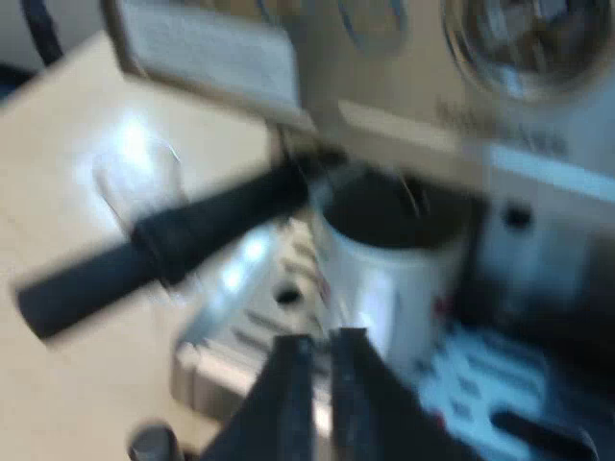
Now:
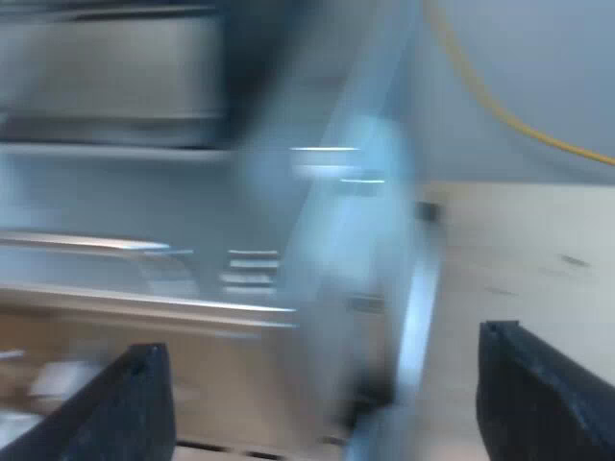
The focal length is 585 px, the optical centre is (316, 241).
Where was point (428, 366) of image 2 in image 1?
out of view
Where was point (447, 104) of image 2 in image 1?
out of view
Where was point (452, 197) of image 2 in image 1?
out of view
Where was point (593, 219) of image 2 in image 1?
out of view
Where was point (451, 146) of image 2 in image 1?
out of view
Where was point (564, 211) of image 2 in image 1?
out of view
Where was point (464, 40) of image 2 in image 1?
out of view
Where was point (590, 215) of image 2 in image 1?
out of view
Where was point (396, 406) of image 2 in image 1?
out of view
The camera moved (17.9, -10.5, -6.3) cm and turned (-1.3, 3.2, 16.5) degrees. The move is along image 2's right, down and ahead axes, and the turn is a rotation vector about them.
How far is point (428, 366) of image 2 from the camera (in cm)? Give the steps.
In image 1: out of view, so can't triangulate
Depth ≈ 48.6 cm
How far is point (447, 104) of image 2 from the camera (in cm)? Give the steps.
In image 1: out of view, so can't triangulate
Depth ≈ 60.2 cm
